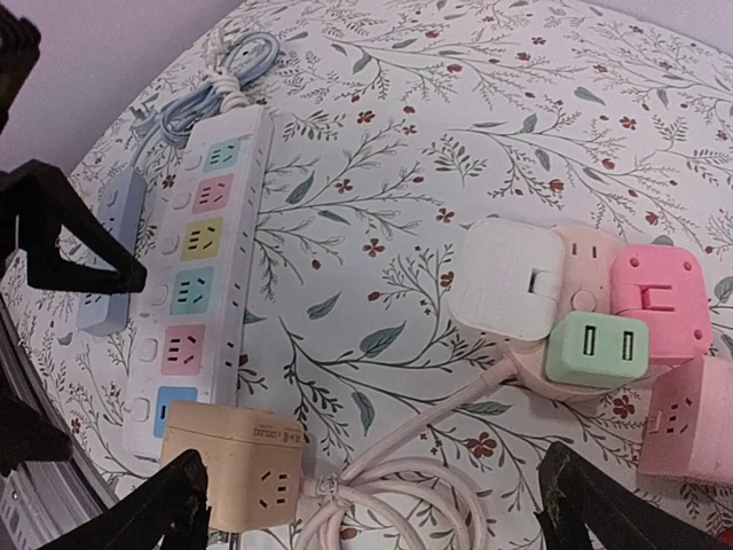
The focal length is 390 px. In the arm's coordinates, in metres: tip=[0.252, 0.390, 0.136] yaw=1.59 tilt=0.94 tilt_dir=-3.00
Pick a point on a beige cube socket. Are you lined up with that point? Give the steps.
Beige cube socket: at (250, 447)
Going straight down, the gripper lands at: (411, 469)
Offset right in the picture ≈ -0.063 m
Offset up in the picture ≈ 0.009 m
Picture right, in the arm's axes = (cos(yaw), sin(yaw)) = (cos(1.59), sin(1.59)) = (-0.019, 1.000)
Picture up, in the arm's axes = (-sin(yaw), cos(yaw)) = (-1.000, -0.019)
Move = offset right · picture right + offset up · picture up = -0.063 · (-0.019, 1.000) + 0.009 · (-1.000, -0.019) = (-0.008, -0.063) m
Target = tip + move = (0.252, 0.390) + (-0.008, -0.063) = (0.244, 0.327) m
Length of the move = √((-0.008)² + (-0.063)²) = 0.064 m
Lined up (within 0.02 m)? 0.064 ≥ 0.02, so no
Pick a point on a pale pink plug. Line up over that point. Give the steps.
Pale pink plug: at (657, 283)
Going straight down, the gripper lands at: (411, 469)
Offset right in the picture ≈ 0.143 m
Offset up in the picture ≈ 0.074 m
Picture right, in the arm's axes = (cos(yaw), sin(yaw)) = (cos(1.59), sin(1.59)) = (-0.019, 1.000)
Picture up, in the arm's axes = (-sin(yaw), cos(yaw)) = (-1.000, -0.019)
Move = offset right · picture right + offset up · picture up = 0.143 · (-0.019, 1.000) + 0.074 · (-1.000, -0.019) = (-0.077, 0.142) m
Target = tip + move = (0.252, 0.390) + (-0.077, 0.142) = (0.175, 0.532) m
Length of the move = √((-0.077)² + 0.142²) = 0.162 m
Lined up before the move (within 0.02 m)? 0.162 ≥ 0.02, so no
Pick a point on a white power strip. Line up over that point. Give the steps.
White power strip: at (187, 314)
Going straight down, the gripper lands at: (411, 469)
Offset right in the picture ≈ -0.140 m
Offset up in the picture ≈ 0.096 m
Picture right, in the arm's axes = (cos(yaw), sin(yaw)) = (cos(1.59), sin(1.59)) = (-0.019, 1.000)
Picture up, in the arm's axes = (-sin(yaw), cos(yaw)) = (-1.000, -0.019)
Move = offset right · picture right + offset up · picture up = -0.140 · (-0.019, 1.000) + 0.096 · (-1.000, -0.019) = (-0.093, -0.142) m
Target = tip + move = (0.252, 0.390) + (-0.093, -0.142) = (0.159, 0.248) m
Length of the move = √((-0.093)² + (-0.142)²) = 0.170 m
Lined up before the move (within 0.02 m)? 0.170 ≥ 0.02, so no
